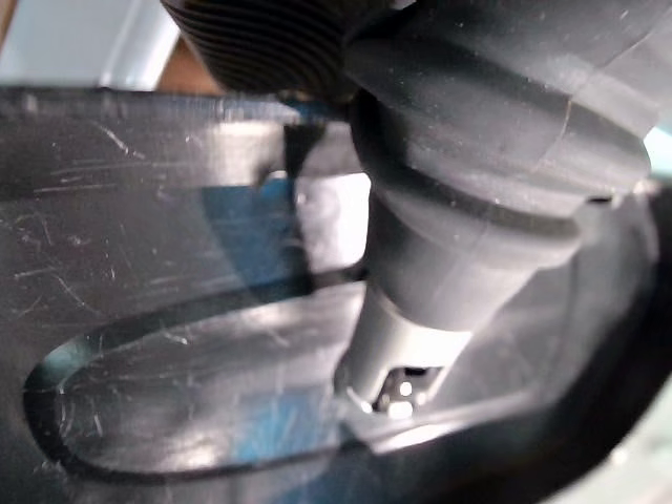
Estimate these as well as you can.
Tell me the distance from the viewpoint to the surface at 75,207.
I'd estimate 10.2 cm.

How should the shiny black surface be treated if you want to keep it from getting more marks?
Touch it gently and avoid scraping.

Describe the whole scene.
A black ribbed sleeve with a silvery metal tip reaches down toward a glossy black surface. The surface is scratched, has a rounded outline or groove in it, and shows blue and white reflections. Parts of the picture are blurry, with lighter areas at the edges.

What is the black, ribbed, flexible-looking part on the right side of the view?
It looks like a black rubber bellows or boot wrapped around a shaft.

